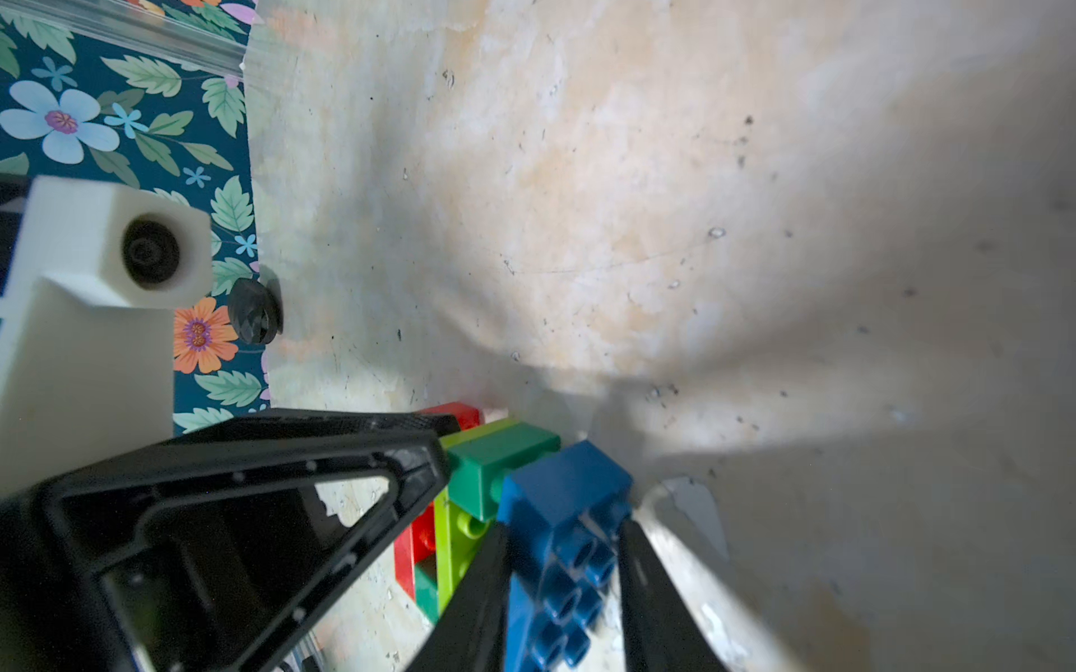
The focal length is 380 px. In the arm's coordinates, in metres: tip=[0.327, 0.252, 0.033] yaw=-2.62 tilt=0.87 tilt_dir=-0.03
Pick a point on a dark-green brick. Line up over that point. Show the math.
Dark-green brick: at (500, 460)
Where the gripper would land: (557, 542)
Error right in the image: about -0.024 m
Error up in the image: about 0.013 m
Image right, in the arm's axes = (cos(yaw), sin(yaw)) = (cos(-2.62), sin(-2.62)) = (-0.867, -0.498)
Image up, in the arm's axes = (-sin(yaw), cos(yaw)) = (0.498, -0.867)
Move = error right * image right + error up * image up = -0.024 * (-0.867, -0.498) + 0.013 * (0.498, -0.867) = (0.027, 0.001) m
Goal = tip + move = (0.327, 0.252) + (0.027, 0.001) = (0.354, 0.253) m
Distance to move = sqrt(0.027^2 + 0.001^2) = 0.027 m
Already lined up (within 0.02 m)? 0.027 >= 0.02, so no
